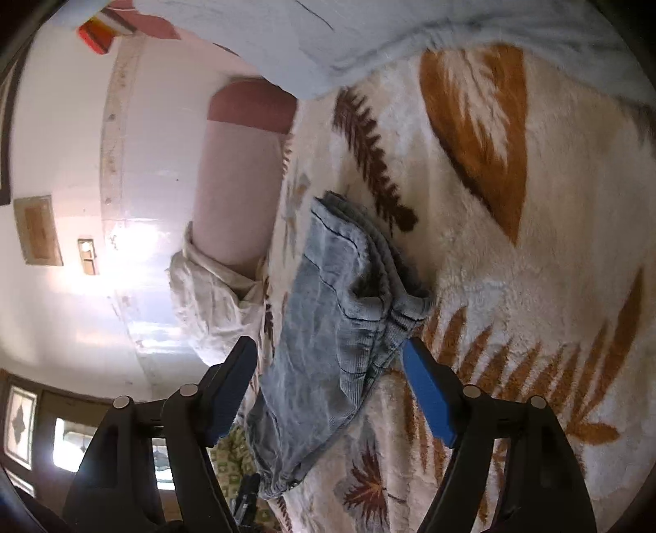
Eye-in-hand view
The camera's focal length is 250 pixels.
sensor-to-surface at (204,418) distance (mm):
62
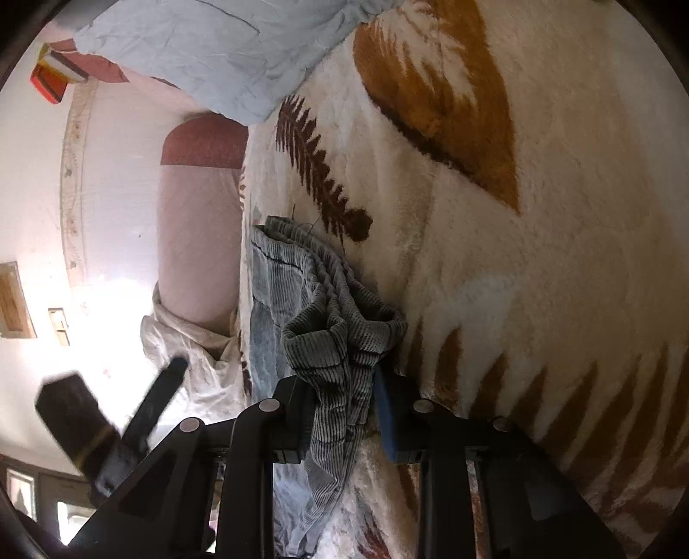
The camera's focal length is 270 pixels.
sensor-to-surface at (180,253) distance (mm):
466
